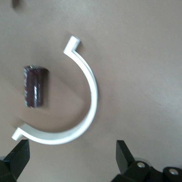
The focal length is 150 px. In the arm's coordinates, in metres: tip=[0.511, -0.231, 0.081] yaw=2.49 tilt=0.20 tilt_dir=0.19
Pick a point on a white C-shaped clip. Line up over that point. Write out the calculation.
White C-shaped clip: at (89, 118)
Going straight down, the gripper lands at: (82, 118)
Error right in the image: about 0.014 m
Error up in the image: about 0.008 m
Image right, in the arm's axes = (cos(yaw), sin(yaw)) = (cos(2.49), sin(2.49)) = (-0.795, 0.606)
Image up, in the arm's axes = (-sin(yaw), cos(yaw)) = (-0.606, -0.795)
Move = error right * image right + error up * image up = 0.014 * (-0.795, 0.606) + 0.008 * (-0.606, -0.795) = (-0.016, 0.002) m
Target = tip + move = (0.511, -0.231) + (-0.016, 0.002) = (0.495, -0.229) m
Distance to move = sqrt((-0.016)^2 + 0.002^2) = 0.016 m
Lined up before moving (within 0.02 m)? 0.016 < 0.02, so yes
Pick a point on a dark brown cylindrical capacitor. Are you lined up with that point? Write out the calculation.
Dark brown cylindrical capacitor: at (35, 86)
Going straight down, the gripper lands at: (82, 118)
Error right in the image: about -0.068 m
Error up in the image: about 0.056 m
Image right, in the arm's axes = (cos(yaw), sin(yaw)) = (cos(2.49), sin(2.49)) = (-0.795, 0.606)
Image up, in the arm's axes = (-sin(yaw), cos(yaw)) = (-0.606, -0.795)
Move = error right * image right + error up * image up = -0.068 * (-0.795, 0.606) + 0.056 * (-0.606, -0.795) = (0.020, -0.086) m
Target = tip + move = (0.511, -0.231) + (0.020, -0.086) = (0.531, -0.317) m
Distance to move = sqrt(0.020^2 + (-0.086)^2) = 0.088 m
Lined up (within 0.02 m)? 0.088 >= 0.02, so no
